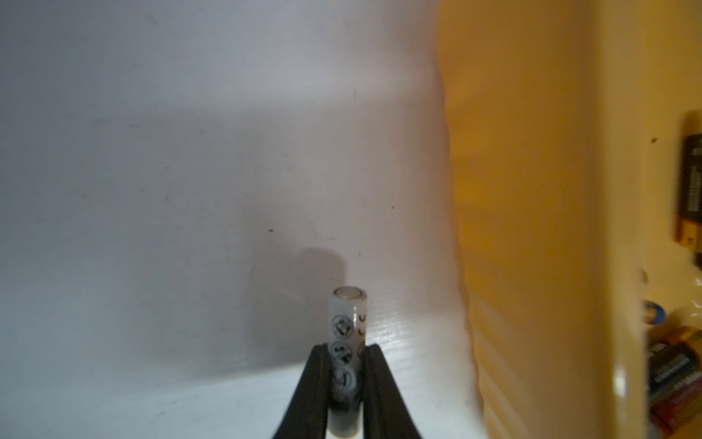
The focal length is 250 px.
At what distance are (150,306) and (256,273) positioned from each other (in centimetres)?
4.0

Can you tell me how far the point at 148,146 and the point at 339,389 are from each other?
100 mm

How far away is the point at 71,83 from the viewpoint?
0.078 m

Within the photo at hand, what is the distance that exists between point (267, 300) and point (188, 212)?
1.67 inches

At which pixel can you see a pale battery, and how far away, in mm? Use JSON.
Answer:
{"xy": [346, 315], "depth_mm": 82}

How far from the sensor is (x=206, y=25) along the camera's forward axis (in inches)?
3.20

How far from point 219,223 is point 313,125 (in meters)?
0.048

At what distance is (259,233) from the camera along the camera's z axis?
0.093m

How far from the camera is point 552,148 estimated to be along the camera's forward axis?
0.044 metres

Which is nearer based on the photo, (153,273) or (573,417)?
(573,417)

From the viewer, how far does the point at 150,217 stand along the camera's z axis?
0.286 ft

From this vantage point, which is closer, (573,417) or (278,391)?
(573,417)

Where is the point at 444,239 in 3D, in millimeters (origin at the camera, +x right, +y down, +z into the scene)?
(41, 9, 103)

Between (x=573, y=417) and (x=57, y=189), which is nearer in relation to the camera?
(x=573, y=417)

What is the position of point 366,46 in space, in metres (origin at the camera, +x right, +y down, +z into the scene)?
(0.007, -0.057, 0.088)

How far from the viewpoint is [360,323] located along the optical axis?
0.083m

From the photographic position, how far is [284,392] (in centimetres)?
10.3

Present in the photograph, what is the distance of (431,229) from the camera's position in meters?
0.102
